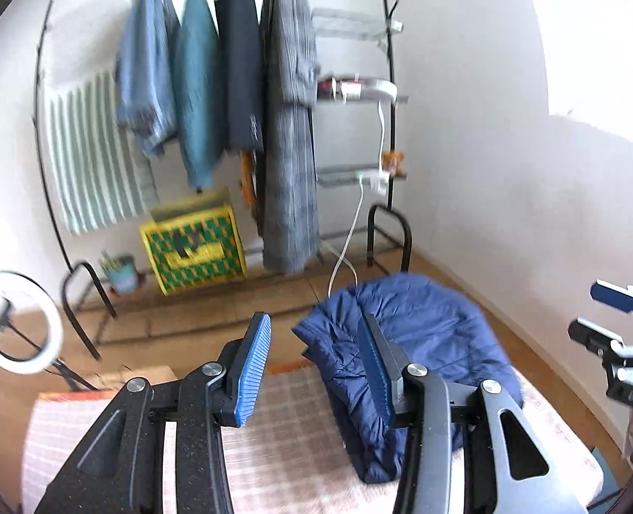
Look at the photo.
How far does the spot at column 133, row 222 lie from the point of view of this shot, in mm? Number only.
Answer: 983
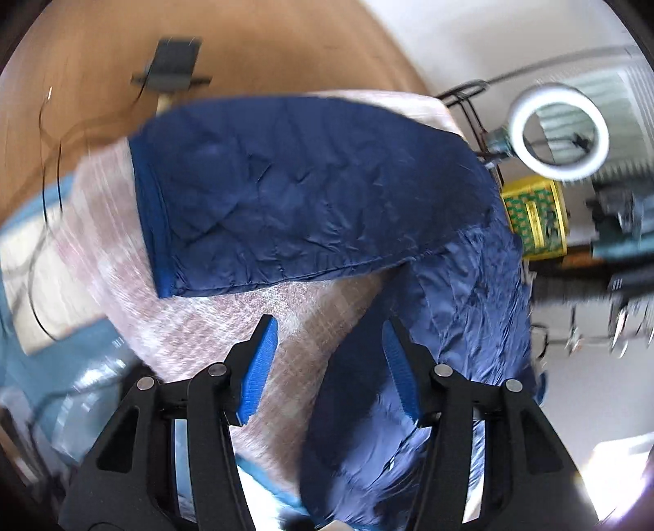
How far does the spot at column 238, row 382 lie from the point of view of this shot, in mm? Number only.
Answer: 68
